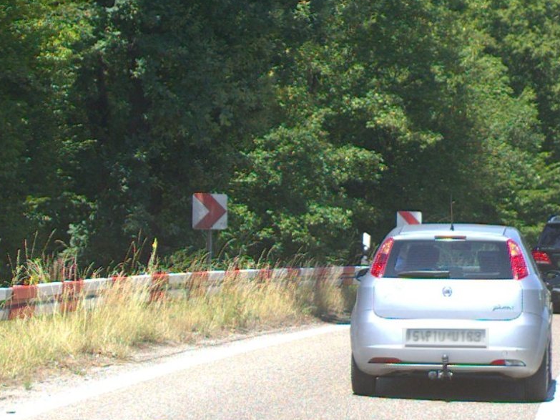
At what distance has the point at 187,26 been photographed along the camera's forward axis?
35.9 metres

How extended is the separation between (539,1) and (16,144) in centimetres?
4959

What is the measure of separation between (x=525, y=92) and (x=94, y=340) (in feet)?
160

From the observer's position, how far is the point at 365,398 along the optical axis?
19517mm

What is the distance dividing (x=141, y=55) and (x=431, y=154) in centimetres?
2893

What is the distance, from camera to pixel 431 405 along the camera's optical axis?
62.0 feet

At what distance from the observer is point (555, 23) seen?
3081 inches

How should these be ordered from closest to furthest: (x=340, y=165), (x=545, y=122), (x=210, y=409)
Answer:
(x=210, y=409), (x=340, y=165), (x=545, y=122)

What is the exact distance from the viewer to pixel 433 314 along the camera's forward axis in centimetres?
1949

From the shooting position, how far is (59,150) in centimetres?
3242

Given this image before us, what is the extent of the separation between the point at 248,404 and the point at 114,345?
5.56 meters

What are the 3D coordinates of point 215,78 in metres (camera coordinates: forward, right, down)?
(35.80, -0.94, -1.91)

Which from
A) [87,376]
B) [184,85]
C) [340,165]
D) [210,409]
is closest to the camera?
[210,409]

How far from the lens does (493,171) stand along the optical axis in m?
67.2

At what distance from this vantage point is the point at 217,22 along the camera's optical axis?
35.7 metres

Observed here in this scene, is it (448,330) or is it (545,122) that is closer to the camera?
(448,330)

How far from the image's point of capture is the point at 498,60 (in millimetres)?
69800

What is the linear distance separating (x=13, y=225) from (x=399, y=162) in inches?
1537

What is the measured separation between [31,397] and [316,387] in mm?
3221

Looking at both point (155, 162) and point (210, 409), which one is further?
point (155, 162)

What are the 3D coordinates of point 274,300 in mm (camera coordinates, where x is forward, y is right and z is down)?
(32715, -74, 1209)

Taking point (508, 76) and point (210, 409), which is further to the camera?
point (508, 76)

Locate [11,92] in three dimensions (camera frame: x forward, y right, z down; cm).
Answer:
(3004, -329, -143)
